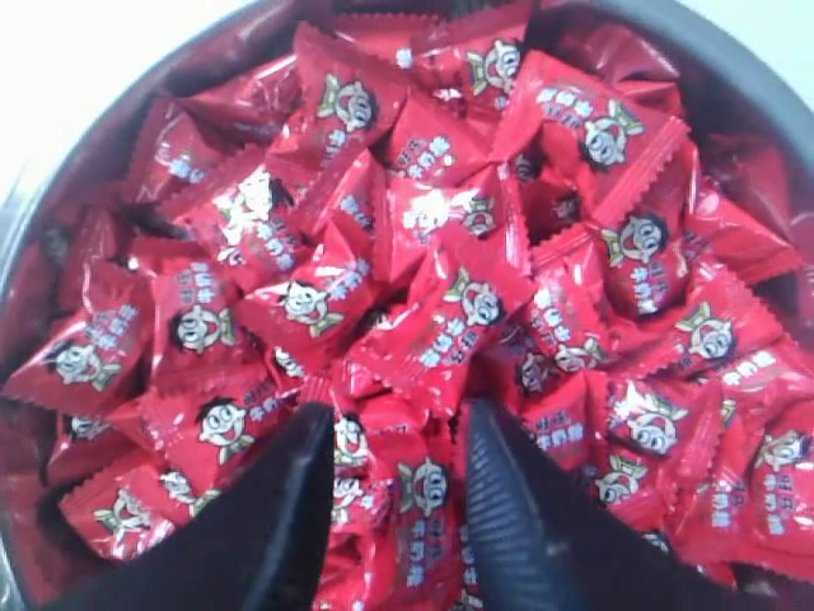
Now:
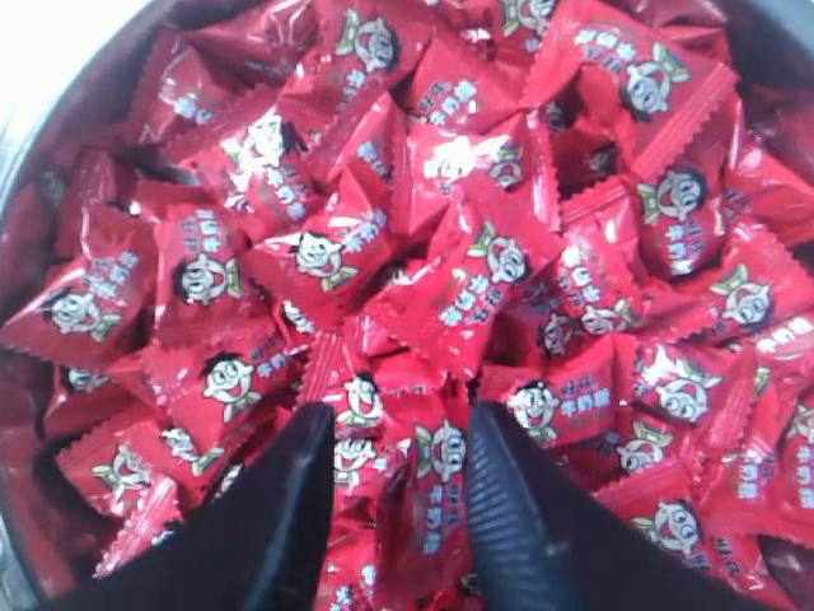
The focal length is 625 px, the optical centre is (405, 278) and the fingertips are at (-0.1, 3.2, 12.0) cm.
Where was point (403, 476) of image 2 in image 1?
[387, 512]
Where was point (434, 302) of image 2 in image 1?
[414, 345]
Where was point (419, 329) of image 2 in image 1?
[400, 370]
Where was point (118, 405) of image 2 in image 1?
[119, 451]
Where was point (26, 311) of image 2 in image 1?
[31, 363]
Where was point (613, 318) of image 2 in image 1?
[584, 356]
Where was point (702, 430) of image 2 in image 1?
[673, 462]
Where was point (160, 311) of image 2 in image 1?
[157, 360]
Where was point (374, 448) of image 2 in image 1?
[362, 487]
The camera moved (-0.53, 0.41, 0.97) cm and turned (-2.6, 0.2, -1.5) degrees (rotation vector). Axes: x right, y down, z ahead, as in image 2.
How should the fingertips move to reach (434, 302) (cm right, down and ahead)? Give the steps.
Same point in image 1: (414, 345)
Lens distortion: small
Corrected for the turn = (414, 345) rotated by (2.6, -0.2, 1.5) degrees = (410, 317)
Parallax in x = 410 - 434 = -24 px
Pixels from centre = 410 - 405 = 5 px
Depth = (focal length * move right - pixels from centre * move ahead) / parallax = (625 * (-0.53) - 5 * 0.97) / (-24) = (-331.25 - 4.85) / (-24) = -336.1 / (-24) = 14.0 cm
Right of the camera = (x - centre x) * depth / focal length = (434 - 405) * 14.0 / 625 = 0.6 cm
Down from the camera = (y - centre y) * depth / focal length = (302 - 278) * 14.0 / 625 = 0.5 cm
From the fingertips = (right, down, depth) - fingertips = (0.6, 0.5, 14.0) - (-0.1, 3.2, 12.0) = (0.7, -2.7, 2.0) cm
Would the fingertips close on that exact spot? no
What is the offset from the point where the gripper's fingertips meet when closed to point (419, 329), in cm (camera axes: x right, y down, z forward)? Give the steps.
Same point in image 1: (400, 370)
Lens distortion: small
Corrected for the turn = (400, 370) rotated by (2.6, -0.2, 1.5) degrees = (396, 341)
Parallax in x = 396 - 419 = -23 px
Pixels from centre = 396 - 405 = -9 px
Depth = (focal length * move right - pixels from centre * move ahead) / parallax = (625 * (-0.53) - (-9) * 0.97) / (-23) = (-331.25 - (-8.73)) / (-23) = -322.52 / (-23) = 14.0 cm
Right of the camera = (x - centre x) * depth / focal length = (419 - 405) * 14.0 / 625 = 0.3 cm
Down from the camera = (y - centre y) * depth / focal length = (329 - 278) * 14.0 / 625 = 1.1 cm
From the fingertips = (right, down, depth) - fingertips = (0.3, 1.1, 14.0) - (-0.1, 3.2, 12.0) = (0.4, -2.1, 2.0) cm
Would the fingertips close on that exact spot? no
